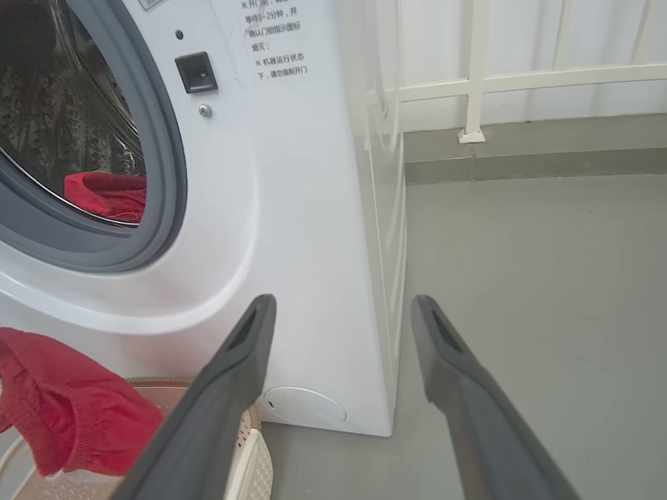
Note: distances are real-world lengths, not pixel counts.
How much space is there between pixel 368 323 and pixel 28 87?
1.797 ft

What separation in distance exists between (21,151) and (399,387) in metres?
0.57

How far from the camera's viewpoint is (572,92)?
87.0 centimetres

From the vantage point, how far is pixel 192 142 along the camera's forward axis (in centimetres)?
22.8

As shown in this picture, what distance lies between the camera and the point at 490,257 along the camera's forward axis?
25.47 inches

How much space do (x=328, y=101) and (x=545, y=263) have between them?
0.59 meters

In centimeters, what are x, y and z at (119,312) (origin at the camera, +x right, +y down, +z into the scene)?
(-24.5, 7.1, 38.0)

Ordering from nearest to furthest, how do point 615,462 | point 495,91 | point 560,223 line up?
1. point 615,462
2. point 560,223
3. point 495,91

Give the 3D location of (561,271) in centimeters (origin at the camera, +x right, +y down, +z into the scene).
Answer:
(39.9, 3.9, 59.1)

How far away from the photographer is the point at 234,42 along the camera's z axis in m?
0.17

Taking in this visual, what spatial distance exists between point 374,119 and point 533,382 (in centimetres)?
41.5

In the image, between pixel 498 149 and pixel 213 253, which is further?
pixel 498 149

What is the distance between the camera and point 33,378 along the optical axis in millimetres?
252

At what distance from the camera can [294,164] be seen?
20.2 cm

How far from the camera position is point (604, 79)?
0.76 metres

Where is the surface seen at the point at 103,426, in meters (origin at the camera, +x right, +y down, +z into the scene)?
(-0.184, 0.141, 0.263)

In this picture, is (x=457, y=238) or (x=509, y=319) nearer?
(x=509, y=319)

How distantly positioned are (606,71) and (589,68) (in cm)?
3.7

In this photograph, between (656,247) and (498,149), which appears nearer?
(656,247)

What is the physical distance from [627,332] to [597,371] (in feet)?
0.29

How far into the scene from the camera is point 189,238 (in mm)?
288

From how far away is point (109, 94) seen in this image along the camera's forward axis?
540 mm

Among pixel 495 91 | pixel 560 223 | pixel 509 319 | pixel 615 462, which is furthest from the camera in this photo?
pixel 495 91
